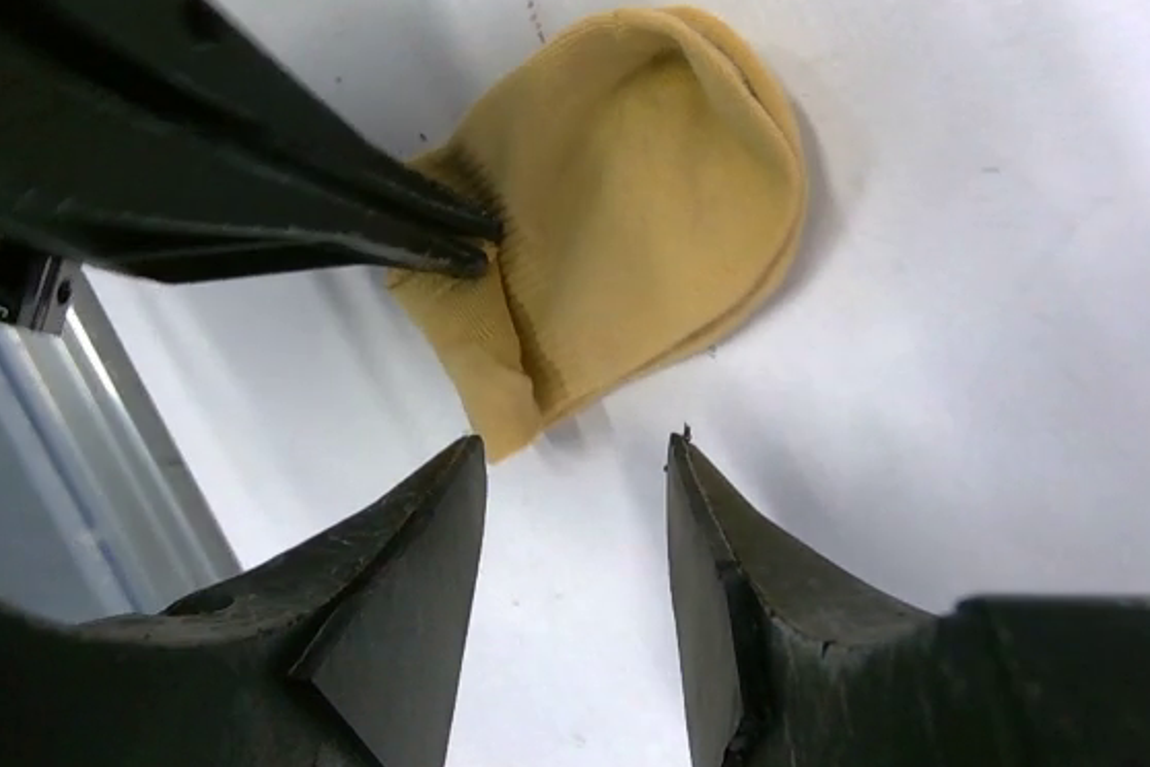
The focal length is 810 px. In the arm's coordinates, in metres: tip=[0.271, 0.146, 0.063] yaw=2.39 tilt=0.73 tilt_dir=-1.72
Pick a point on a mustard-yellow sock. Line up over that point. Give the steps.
Mustard-yellow sock: pixel (637, 151)
Going straight down, the gripper lands at: (682, 379)
Error right in the image ≈ -0.007 m
Error up in the image ≈ 0.053 m
Image right, in the arm's axes = (cos(yaw), sin(yaw)) = (cos(2.39), sin(2.39)) = (-0.731, 0.683)
Image up, in the arm's axes = (-sin(yaw), cos(yaw)) = (-0.683, -0.731)
Move = error right * image right + error up * image up = -0.007 * (-0.731, 0.683) + 0.053 * (-0.683, -0.731) = (-0.031, -0.044) m
New position = tip + move = (0.271, 0.146) + (-0.031, -0.044) = (0.240, 0.102) m
Length of the move = sqrt((-0.031)^2 + (-0.044)^2) = 0.054 m
Lined up already (within 0.02 m)? 0.054 >= 0.02, so no
